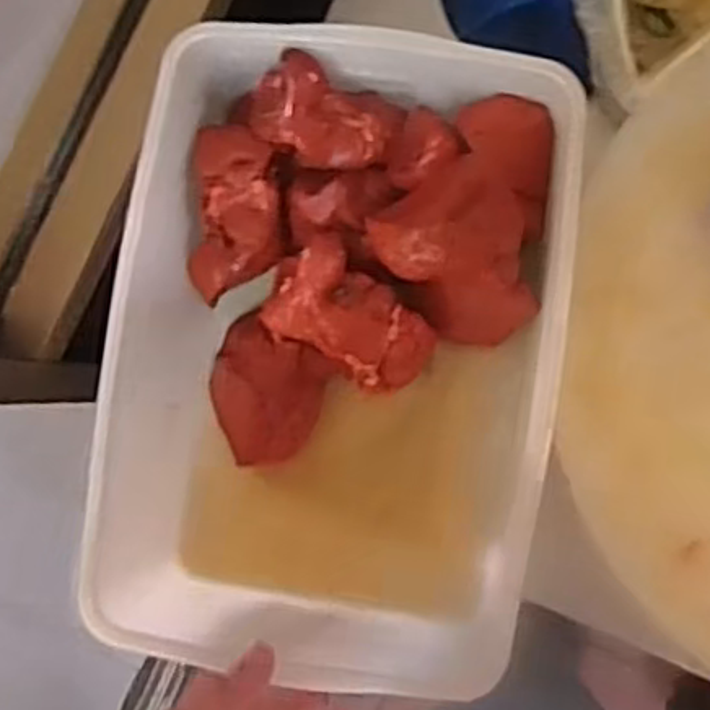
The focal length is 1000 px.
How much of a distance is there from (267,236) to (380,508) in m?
0.202

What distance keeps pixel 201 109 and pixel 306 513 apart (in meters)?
0.279

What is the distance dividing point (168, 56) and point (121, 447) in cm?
24.2

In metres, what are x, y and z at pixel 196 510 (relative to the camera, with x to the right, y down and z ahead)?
(-0.106, 0.106, 0.705)

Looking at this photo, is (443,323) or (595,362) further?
(443,323)

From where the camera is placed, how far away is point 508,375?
0.695m

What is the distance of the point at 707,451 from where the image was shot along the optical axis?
0.604 metres

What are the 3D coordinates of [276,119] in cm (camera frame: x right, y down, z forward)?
(-4.8, -15.1, 64.9)

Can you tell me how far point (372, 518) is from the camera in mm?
701

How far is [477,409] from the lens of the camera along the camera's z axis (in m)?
0.700

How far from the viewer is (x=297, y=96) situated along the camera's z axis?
0.643 metres

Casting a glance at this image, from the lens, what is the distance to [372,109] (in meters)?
0.667

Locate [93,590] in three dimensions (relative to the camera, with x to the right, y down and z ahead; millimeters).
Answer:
(-155, 142, 632)

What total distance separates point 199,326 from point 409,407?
0.511ft

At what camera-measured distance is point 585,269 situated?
0.616m

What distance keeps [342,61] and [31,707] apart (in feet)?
4.691

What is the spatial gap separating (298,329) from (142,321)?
0.321 feet

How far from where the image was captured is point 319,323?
26.00 inches

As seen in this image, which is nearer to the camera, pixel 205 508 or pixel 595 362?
pixel 595 362

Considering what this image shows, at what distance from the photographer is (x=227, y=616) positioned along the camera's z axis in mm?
664
